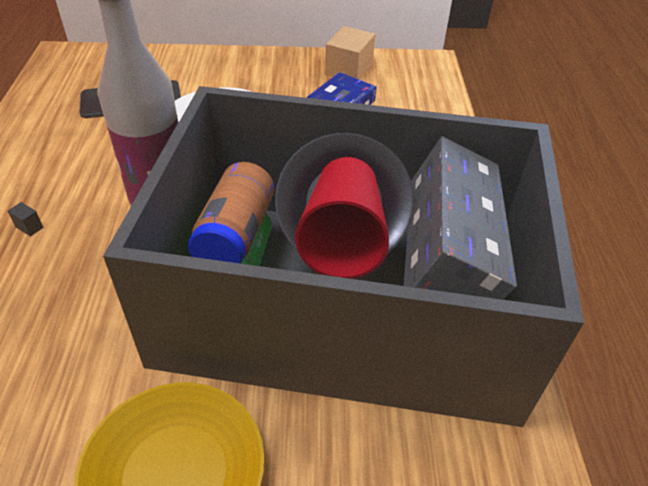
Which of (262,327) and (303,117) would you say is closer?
(262,327)

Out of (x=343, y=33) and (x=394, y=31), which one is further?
(x=394, y=31)

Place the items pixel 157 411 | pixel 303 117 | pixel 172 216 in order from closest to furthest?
1. pixel 157 411
2. pixel 172 216
3. pixel 303 117

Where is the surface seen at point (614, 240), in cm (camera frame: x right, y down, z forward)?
(87.3, -0.6, 177.5)

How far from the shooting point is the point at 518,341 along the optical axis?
47.3 centimetres

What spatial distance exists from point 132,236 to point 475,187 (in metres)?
0.323

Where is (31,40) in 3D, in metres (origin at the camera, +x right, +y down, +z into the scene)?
(-1.247, -0.864, 2.514)

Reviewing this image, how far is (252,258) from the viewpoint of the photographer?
2.125 feet

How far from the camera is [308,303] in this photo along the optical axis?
0.481 metres

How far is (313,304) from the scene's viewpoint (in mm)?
481

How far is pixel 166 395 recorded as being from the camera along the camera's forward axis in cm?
56.0

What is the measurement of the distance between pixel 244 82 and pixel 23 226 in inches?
16.90

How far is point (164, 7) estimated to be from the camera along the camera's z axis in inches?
45.27

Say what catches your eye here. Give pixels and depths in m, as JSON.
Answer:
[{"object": "jar", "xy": [232, 215], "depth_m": 0.581}]

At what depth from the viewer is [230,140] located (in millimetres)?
690

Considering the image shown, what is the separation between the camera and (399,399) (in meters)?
0.567

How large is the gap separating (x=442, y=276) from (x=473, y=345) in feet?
0.203

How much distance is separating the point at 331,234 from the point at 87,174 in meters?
0.417
